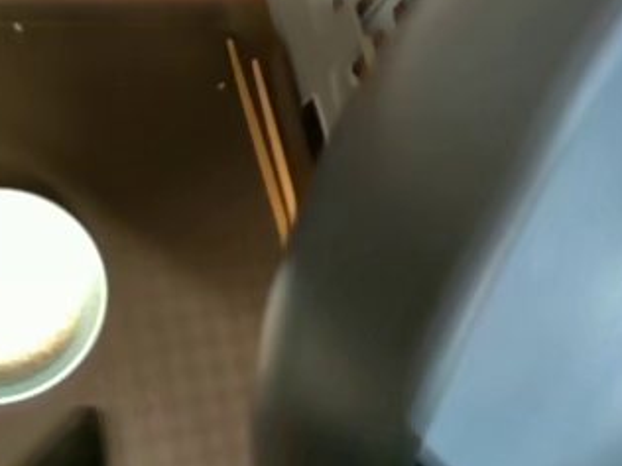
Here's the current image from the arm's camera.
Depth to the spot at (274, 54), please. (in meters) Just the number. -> 0.507
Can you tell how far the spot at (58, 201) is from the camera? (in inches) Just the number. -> 16.1
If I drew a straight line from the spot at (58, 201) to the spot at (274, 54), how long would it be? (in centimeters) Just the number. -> 20.9
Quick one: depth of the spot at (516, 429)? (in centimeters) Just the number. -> 17.8
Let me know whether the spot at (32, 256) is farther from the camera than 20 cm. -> Yes
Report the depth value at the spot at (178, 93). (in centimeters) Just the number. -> 46.8
